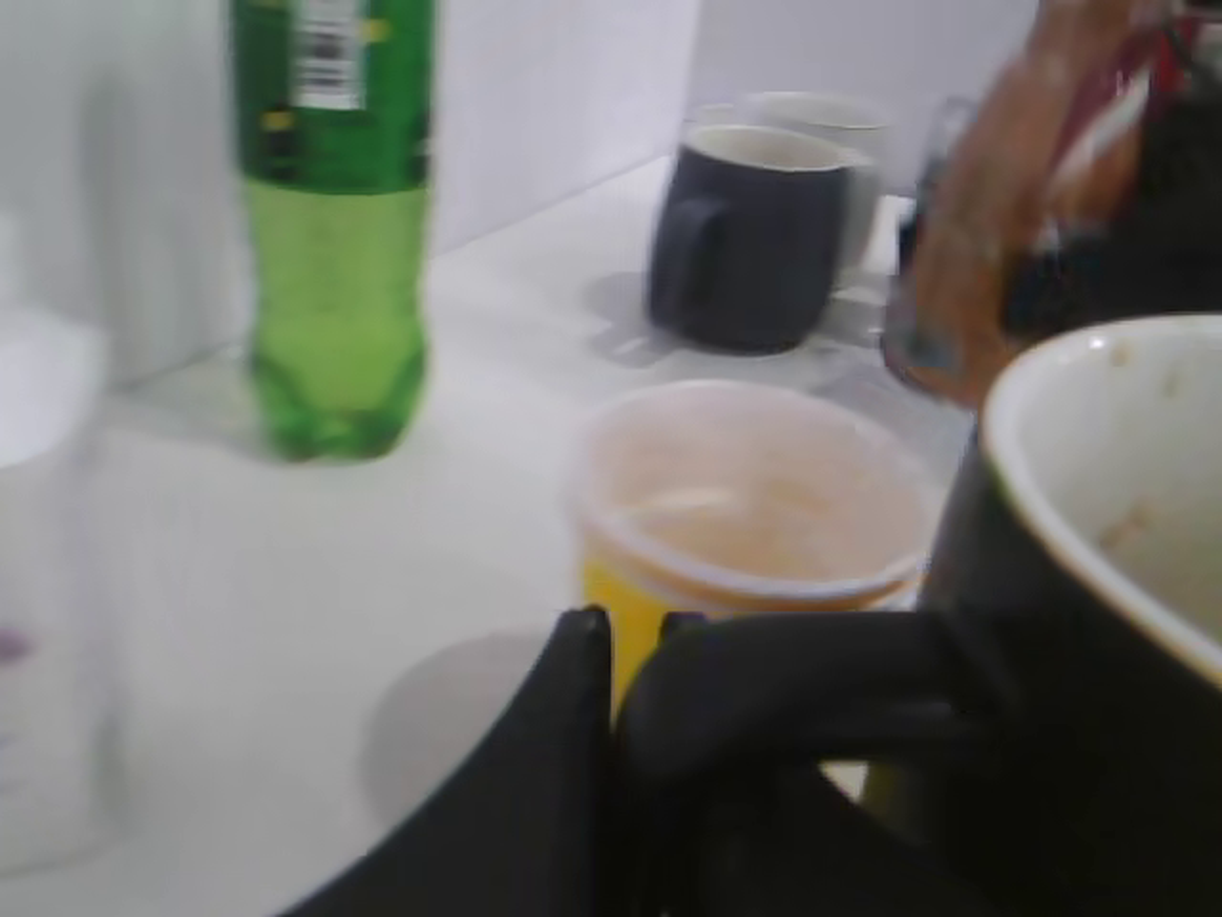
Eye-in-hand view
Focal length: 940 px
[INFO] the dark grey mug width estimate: 8.9 centimetres
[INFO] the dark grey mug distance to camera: 39.8 centimetres
